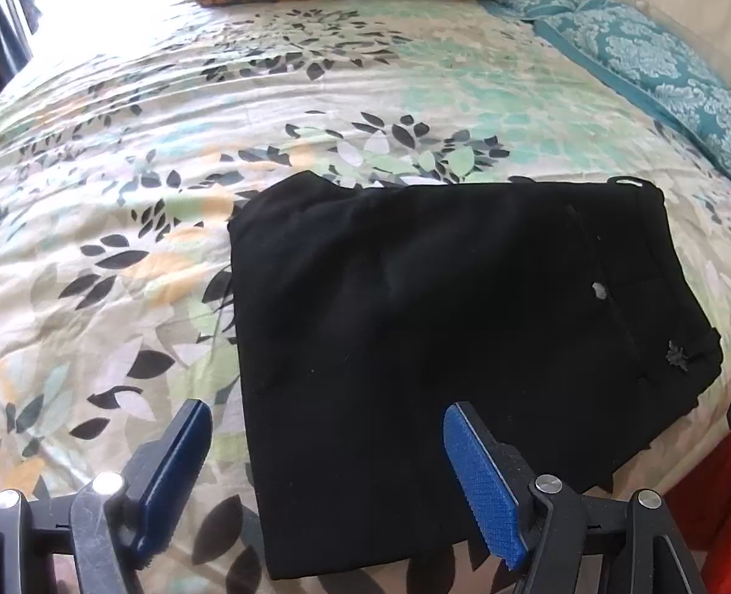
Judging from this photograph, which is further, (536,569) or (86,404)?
(86,404)

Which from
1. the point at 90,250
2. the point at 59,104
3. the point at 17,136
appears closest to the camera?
the point at 90,250

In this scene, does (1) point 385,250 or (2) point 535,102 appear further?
(2) point 535,102

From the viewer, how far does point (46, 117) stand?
428mm

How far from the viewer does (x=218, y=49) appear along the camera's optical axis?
0.544 m

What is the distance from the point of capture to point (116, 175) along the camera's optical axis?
327 mm

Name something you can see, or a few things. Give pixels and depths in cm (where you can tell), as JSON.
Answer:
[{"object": "teal pillow", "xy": [656, 57]}, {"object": "floral bedcover", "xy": [83, 206], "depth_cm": 29.5}]

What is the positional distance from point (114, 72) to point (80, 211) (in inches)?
17.59

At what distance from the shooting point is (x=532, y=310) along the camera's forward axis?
19.8cm

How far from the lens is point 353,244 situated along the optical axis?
0.735 ft

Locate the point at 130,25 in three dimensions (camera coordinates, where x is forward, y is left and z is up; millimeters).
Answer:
(744, 653, 809)

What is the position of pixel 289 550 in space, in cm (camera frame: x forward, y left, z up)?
(13.4, 2.9, -10.8)

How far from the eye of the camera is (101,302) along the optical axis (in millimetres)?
233

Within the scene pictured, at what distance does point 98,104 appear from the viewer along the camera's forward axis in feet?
1.408

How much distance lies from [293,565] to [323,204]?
0.211 meters

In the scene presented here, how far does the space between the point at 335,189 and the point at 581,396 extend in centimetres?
20.8

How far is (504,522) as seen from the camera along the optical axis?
69 millimetres

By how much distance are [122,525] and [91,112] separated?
603 mm
